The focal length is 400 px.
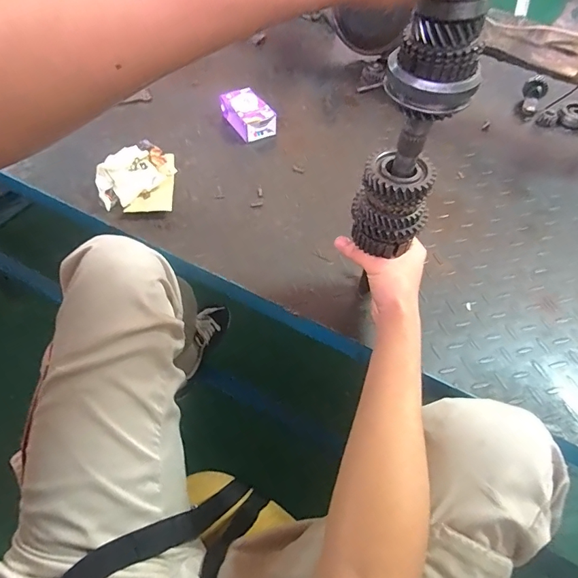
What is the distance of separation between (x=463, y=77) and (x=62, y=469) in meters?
0.501

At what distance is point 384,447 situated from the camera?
1.151 ft

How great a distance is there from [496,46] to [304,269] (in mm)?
564

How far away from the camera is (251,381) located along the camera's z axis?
944mm

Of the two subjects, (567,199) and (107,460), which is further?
(567,199)

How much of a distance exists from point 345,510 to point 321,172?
51.4 cm

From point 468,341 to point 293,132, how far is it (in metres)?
0.494

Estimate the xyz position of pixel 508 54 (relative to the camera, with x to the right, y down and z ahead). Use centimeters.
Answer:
(39.3, -42.0, 72.3)

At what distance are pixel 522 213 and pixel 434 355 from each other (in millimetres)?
320

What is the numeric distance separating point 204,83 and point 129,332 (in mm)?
646

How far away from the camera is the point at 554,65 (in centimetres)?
69.3

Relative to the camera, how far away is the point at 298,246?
1.931ft

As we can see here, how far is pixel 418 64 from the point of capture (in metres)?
0.281

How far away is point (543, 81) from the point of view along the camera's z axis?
32.08 inches

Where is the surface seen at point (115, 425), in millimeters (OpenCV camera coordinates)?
(-183, 144, 428)

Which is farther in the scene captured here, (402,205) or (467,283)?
(467,283)

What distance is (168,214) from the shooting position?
60.5 cm

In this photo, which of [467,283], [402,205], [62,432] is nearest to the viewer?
[402,205]

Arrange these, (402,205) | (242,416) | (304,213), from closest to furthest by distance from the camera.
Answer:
(402,205)
(304,213)
(242,416)

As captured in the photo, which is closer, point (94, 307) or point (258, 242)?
point (94, 307)

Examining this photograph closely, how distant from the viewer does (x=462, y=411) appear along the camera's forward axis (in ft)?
1.288

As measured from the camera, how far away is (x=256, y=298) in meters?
0.539

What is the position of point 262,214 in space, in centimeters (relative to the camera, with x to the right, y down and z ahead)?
(-4.1, -11.5, 62.5)
